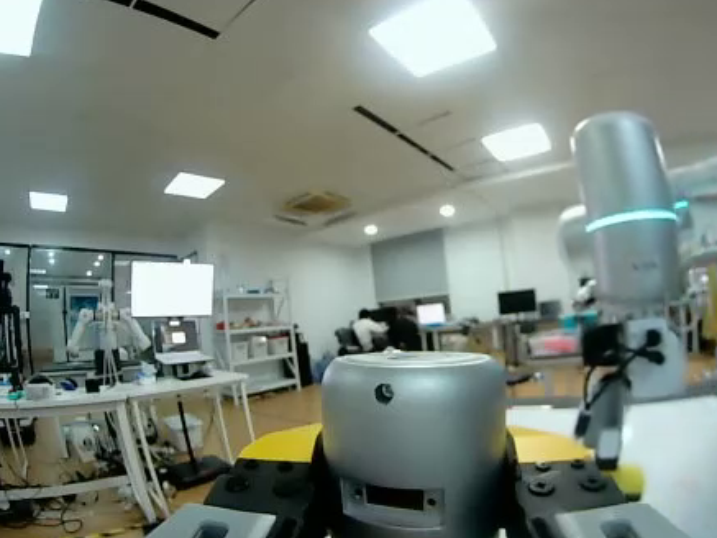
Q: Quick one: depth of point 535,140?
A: Approximately 3.02 meters.
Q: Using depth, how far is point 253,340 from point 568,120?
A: Approximately 4.68 meters.
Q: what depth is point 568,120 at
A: Approximately 2.60 meters.
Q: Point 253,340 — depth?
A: Approximately 4.72 meters.
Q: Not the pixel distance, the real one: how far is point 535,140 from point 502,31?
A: Approximately 1.64 meters.
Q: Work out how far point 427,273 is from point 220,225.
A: Approximately 3.34 meters.
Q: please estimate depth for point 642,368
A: Approximately 0.22 meters.
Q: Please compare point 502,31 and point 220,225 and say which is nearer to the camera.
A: Point 502,31.
